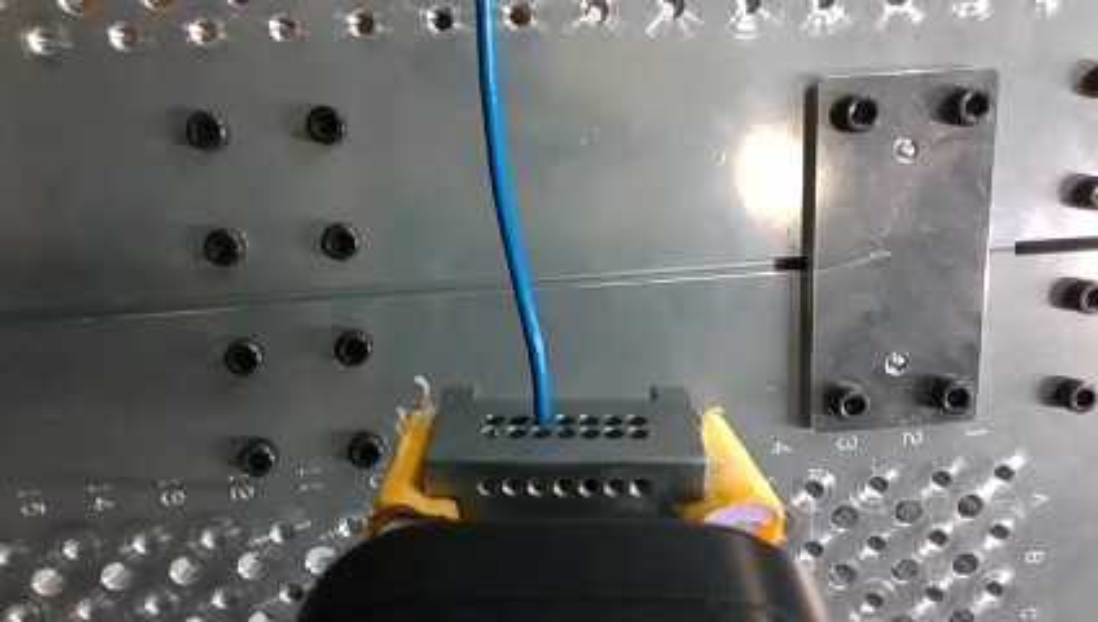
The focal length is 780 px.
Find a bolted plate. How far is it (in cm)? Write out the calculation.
Pixel: (897, 213)
Edge pixels: (902, 73), (902, 423)
Span in the image = 423 - 73 = 350 px
Real span ~ 9.8 cm
Depth = focal length * real span / span in the image = 780 * 9.8 / 350 = 21.8 cm
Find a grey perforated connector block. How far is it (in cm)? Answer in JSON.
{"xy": [573, 485], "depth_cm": 10.4}
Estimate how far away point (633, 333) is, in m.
0.225
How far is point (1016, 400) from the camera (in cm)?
23.7
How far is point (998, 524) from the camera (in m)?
0.246
